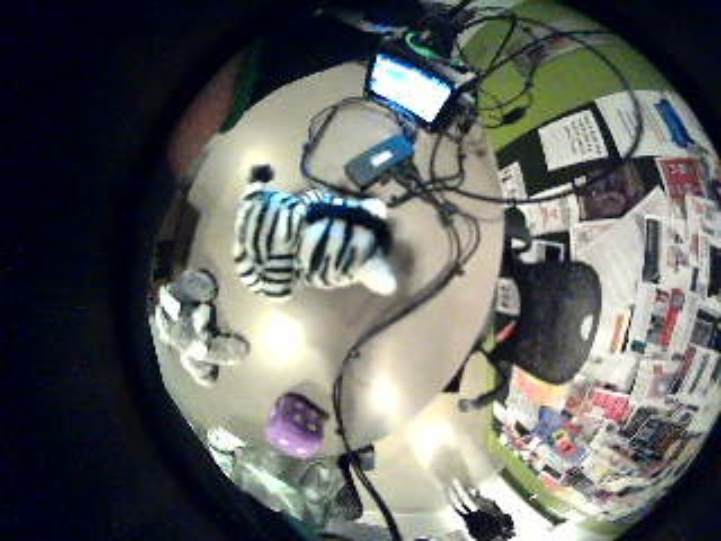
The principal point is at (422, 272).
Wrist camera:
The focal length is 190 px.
how far away is the spot at pixel <458, 222> from the camera in this shot
I need it in cm. Use a full sentence. From the lens, the spot at pixel <458, 222> is about 25 centimetres away.
What is the distance between the camera and the spot at pixel <438, 170> in cm? Use a full sentence. From where the picture was taken, the spot at pixel <438, 170> is about 24 centimetres away.
Not the pixel distance, the real one: how far is the spot at pixel <458, 222> from the spot at pixel <438, 170> in cm? Use a full sentence. The real-world distance between the spot at pixel <458, 222> and the spot at pixel <438, 170> is approximately 8 centimetres.
